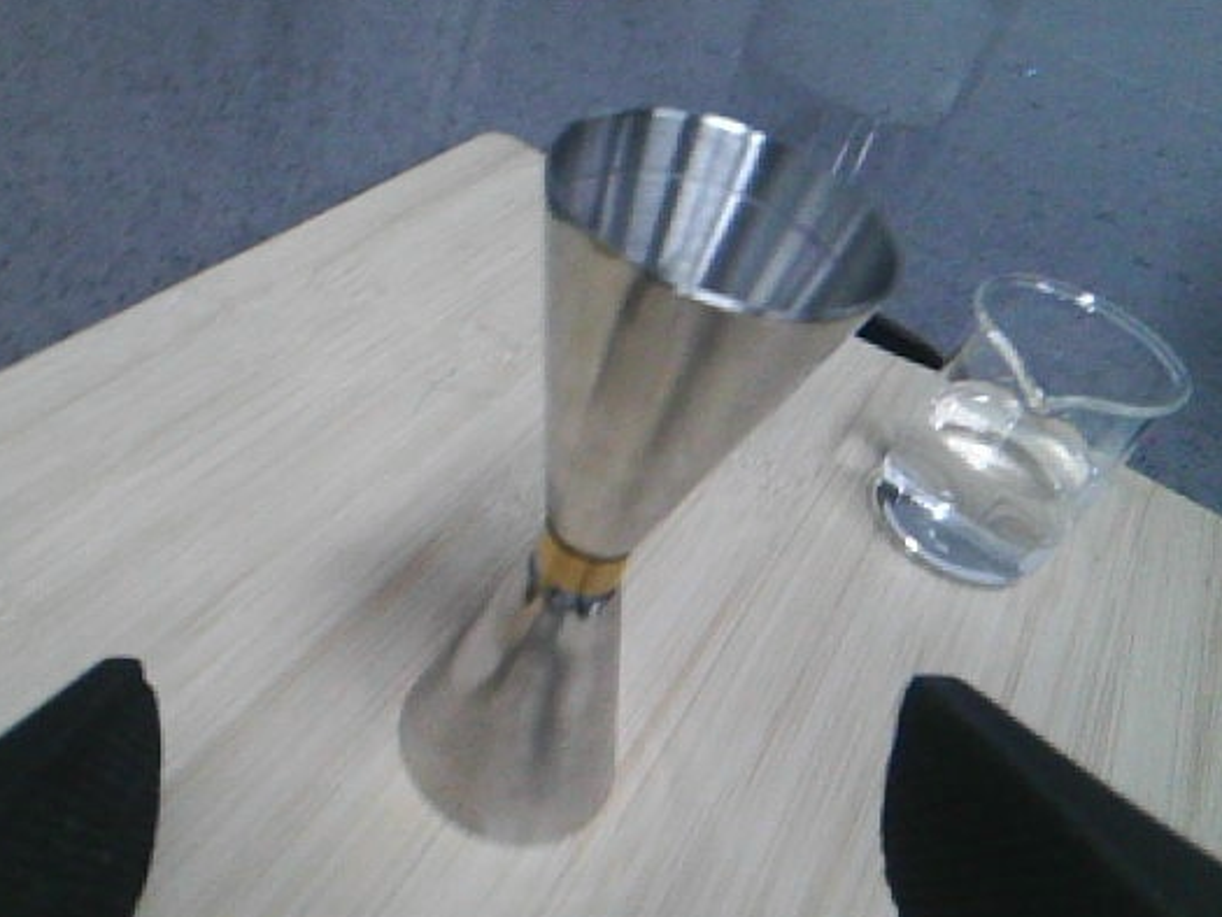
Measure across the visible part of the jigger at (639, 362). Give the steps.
True size ~ 12.3 cm
Endpoints: (411, 774), (765, 137)
Size in the image = sqrt((765 - 411)**2 + (774 - 137)**2) = 729 px
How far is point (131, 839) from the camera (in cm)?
10.7
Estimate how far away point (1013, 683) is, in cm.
26.4
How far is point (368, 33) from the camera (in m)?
0.481
